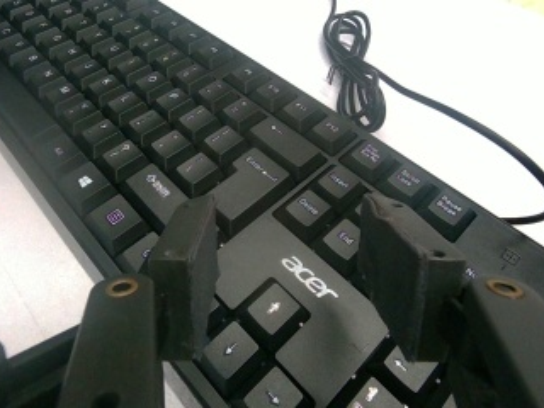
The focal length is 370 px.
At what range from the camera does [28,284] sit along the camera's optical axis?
142 millimetres

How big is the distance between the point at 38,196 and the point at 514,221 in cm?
21.2

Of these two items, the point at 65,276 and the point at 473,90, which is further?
the point at 473,90

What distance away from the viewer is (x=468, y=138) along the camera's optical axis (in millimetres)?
206

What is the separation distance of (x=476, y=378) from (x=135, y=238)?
0.115 meters

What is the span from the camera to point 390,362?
0.114 meters

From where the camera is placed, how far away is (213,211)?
0.098 m

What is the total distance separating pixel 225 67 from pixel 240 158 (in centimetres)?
6.9

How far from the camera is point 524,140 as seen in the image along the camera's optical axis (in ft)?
0.691

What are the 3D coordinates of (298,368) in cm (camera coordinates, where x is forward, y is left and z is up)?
(11.6, -0.8, -5.1)

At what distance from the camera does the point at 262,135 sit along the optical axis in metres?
0.166

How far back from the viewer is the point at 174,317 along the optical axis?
0.075 meters

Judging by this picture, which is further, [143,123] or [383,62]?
[383,62]

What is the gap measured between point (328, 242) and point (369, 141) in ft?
0.184

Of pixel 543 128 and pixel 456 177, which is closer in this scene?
pixel 456 177

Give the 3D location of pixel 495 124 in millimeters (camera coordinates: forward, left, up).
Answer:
(217, -128, 45)

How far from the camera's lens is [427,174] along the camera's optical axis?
159 millimetres

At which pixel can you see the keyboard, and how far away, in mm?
(152, 85), 185 mm
